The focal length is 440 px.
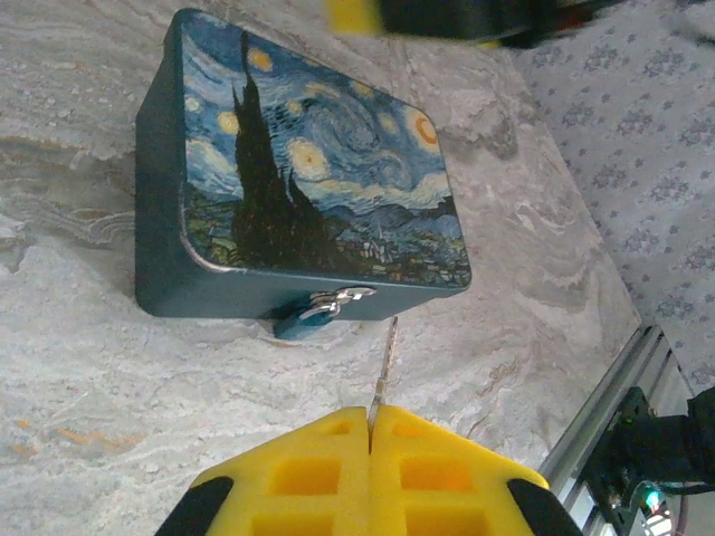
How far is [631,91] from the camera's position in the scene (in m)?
0.67

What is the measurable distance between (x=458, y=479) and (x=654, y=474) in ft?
1.60

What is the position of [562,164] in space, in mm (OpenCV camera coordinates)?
(311, -162, 680)

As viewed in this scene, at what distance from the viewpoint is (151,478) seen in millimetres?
188

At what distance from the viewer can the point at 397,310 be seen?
0.28 m

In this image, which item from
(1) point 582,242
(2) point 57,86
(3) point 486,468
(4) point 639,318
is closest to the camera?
(3) point 486,468

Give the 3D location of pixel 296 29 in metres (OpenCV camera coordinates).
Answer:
(-0.056, -0.201, 0.365)

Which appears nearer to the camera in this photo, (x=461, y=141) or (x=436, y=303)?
(x=436, y=303)

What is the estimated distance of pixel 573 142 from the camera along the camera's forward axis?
0.73 meters

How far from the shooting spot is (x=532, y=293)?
467mm

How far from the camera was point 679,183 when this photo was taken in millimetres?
648

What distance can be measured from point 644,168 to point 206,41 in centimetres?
70.0

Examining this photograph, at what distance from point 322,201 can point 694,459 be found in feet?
1.44

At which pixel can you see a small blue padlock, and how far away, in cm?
[303,319], 23.4 cm

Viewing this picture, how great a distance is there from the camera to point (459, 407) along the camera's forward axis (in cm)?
33.0

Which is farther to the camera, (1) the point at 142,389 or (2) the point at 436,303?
(2) the point at 436,303

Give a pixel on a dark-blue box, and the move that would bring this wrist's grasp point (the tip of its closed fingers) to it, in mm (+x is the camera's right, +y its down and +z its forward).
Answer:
(314, 180), offset (-24, -77, 116)

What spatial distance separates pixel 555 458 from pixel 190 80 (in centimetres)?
40.6

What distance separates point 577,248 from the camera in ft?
1.95

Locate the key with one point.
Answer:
(385, 357)
